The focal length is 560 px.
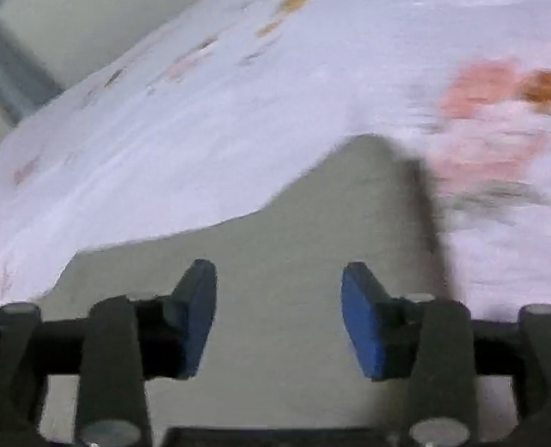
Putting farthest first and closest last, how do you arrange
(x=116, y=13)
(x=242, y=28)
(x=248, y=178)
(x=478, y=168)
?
(x=116, y=13) → (x=242, y=28) → (x=248, y=178) → (x=478, y=168)

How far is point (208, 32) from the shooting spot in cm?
88.6

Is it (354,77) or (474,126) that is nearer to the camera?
(474,126)

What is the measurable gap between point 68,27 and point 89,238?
4.752 ft

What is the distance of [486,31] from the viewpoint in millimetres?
358

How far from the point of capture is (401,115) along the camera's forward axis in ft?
1.15

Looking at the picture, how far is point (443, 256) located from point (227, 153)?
285 mm

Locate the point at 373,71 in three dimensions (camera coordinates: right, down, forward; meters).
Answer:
(0.077, -0.118, 0.422)

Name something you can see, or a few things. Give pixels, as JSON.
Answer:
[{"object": "pants", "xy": [329, 227]}]

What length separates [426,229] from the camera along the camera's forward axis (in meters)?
0.26

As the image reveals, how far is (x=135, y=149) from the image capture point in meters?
0.67

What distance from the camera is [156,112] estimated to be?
2.397ft

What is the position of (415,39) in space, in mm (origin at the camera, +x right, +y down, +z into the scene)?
(112, -144, 417)

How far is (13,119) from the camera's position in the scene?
173.3cm

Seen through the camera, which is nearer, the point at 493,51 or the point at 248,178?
the point at 493,51

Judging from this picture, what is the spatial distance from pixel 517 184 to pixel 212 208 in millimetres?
251

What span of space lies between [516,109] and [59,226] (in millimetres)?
554

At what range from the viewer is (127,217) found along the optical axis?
21.24 inches
